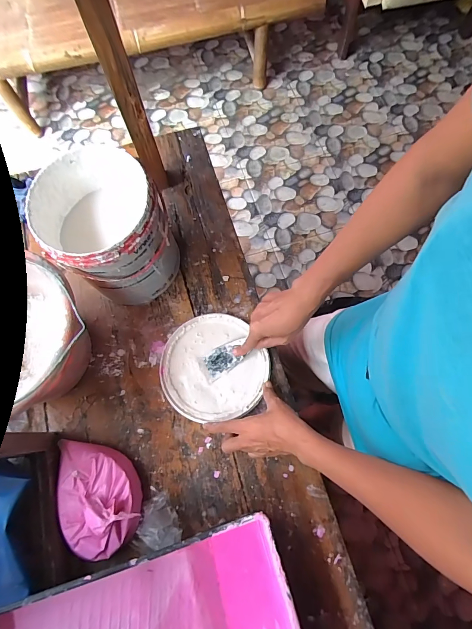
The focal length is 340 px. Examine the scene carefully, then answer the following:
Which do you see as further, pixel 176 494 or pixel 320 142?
pixel 320 142

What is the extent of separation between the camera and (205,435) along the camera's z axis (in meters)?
0.53

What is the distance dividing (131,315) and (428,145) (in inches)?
19.40

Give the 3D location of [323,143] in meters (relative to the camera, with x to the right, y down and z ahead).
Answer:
(0.426, -0.830, 1.633)

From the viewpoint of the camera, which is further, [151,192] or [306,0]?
[306,0]

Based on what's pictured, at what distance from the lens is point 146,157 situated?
596mm

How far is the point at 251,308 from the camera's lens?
59.8 cm

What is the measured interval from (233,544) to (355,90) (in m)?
2.06

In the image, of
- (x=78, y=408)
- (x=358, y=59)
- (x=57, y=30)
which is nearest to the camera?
(x=78, y=408)

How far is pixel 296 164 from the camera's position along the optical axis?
1606 millimetres

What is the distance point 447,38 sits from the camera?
72.93 inches

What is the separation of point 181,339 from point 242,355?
0.353 feet

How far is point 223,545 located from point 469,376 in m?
0.42

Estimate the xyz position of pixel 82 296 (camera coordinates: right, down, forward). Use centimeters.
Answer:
(-27.4, -3.2, 60.2)

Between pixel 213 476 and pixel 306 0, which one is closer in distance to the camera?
pixel 213 476

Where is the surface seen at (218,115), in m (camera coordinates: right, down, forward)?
(-0.090, -1.024, 1.728)

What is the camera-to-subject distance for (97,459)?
50.3 cm

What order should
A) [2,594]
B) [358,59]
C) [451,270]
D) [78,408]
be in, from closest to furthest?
[451,270] < [2,594] < [78,408] < [358,59]

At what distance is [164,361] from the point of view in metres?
0.56

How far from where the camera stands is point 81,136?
1.71m

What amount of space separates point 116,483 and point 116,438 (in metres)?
0.07

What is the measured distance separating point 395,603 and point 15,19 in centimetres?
269.2

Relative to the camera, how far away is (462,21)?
6.093 feet
